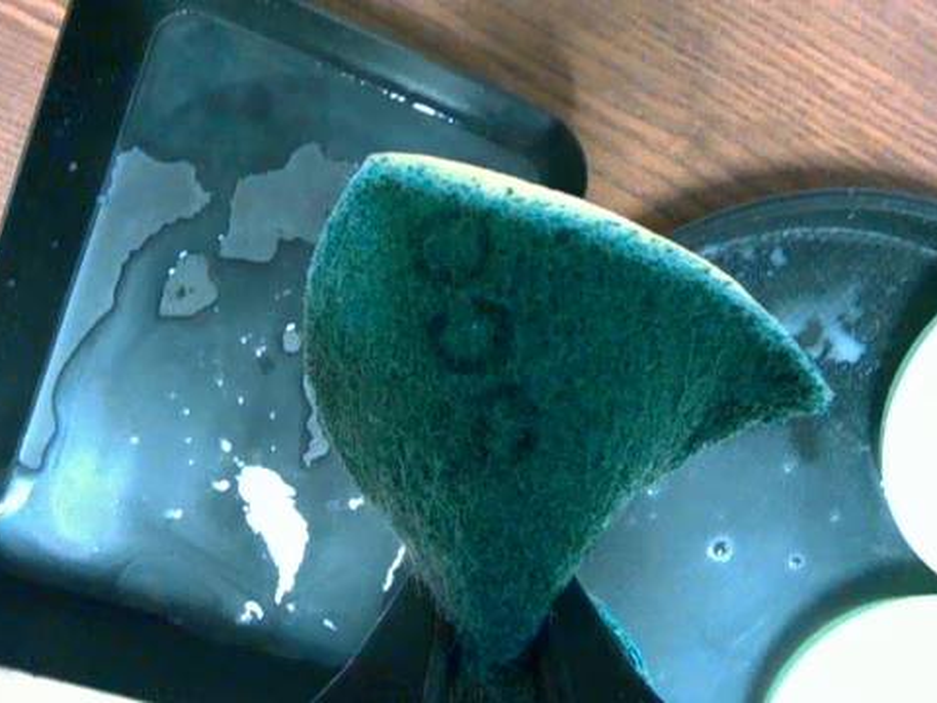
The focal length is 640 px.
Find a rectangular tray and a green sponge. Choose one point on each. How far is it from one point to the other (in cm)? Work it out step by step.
Rectangular tray: pixel (223, 100), depth ≈ 25.6 cm
Green sponge: pixel (545, 352), depth ≈ 6.8 cm
Difference in the image plane ≈ 15.4 cm
Depth difference = 25.6 - 6.8 = 18.8 cm
Straight-line distance = √(difference in the image plane² + depth difference²) = √(15.4² + 18.8²) = 24.3 cm
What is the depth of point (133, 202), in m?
0.257
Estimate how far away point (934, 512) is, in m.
0.317
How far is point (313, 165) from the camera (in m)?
0.264
